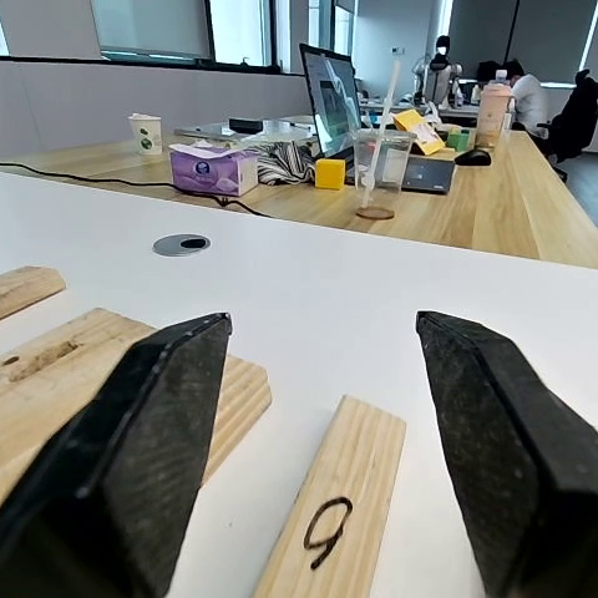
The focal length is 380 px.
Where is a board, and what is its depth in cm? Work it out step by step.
Position in the image: (339, 513)
Endpoints: (298, 495), (383, 530)
Apparent size = √((383 - 298)² + (530 - 495)²) = 92 px
Physical size ≈ 3.6 cm
Depth = focal length × physical size / apparent size = 380 × 3.6 / 92 = 14.9 cm
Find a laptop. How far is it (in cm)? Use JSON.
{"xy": [333, 130], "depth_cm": 85.8}
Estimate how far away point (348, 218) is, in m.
0.603
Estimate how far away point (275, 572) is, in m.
0.135
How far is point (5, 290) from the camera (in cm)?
29.9
